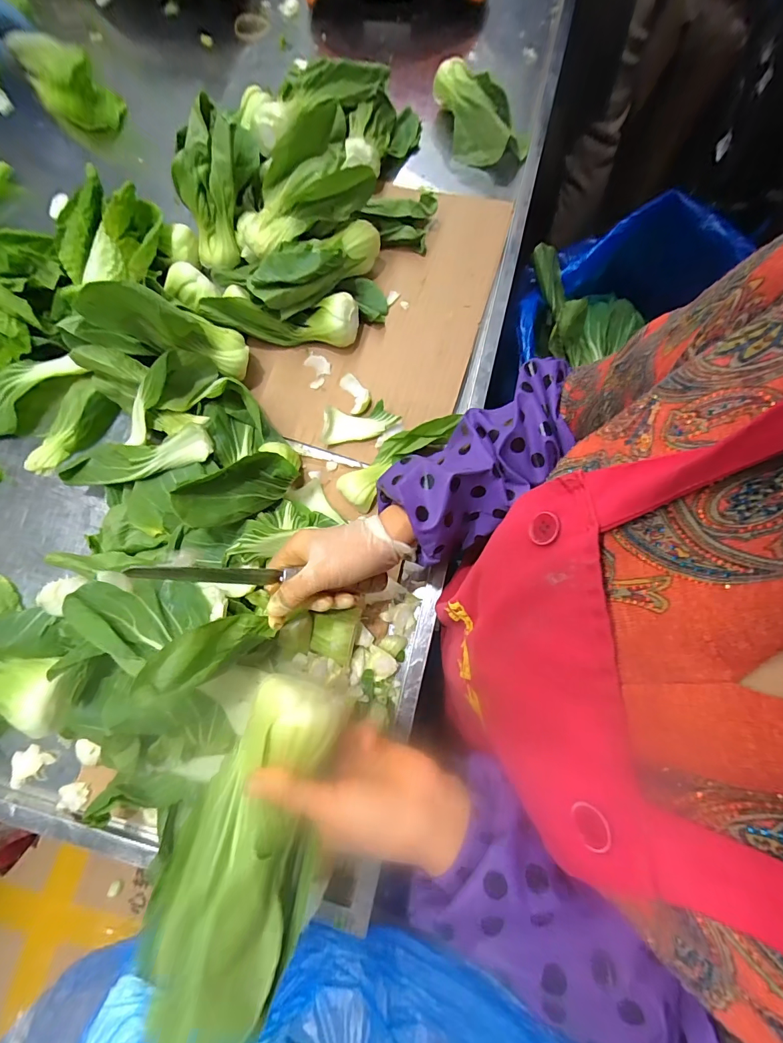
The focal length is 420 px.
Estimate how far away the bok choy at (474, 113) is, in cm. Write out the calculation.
Endpoints: (453, 57), (490, 169)
Physical size: about 17.0 cm
Size in the image = sqrt((490 - 453)^2 + (169 - 57)^2) = 118 px
Depth = focal length * physical size / size in the image = 420 * 17.0 / 118 = 60.5 cm
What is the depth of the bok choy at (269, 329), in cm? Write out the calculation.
Endpoints: (199, 313), (358, 309)
Physical size: about 19.6 cm
Size in the image = sqrt((358 - 199)^2 + (313 - 309)^2) = 159 px
Depth = focal length * physical size / size in the image = 420 * 19.6 / 159 = 51.8 cm
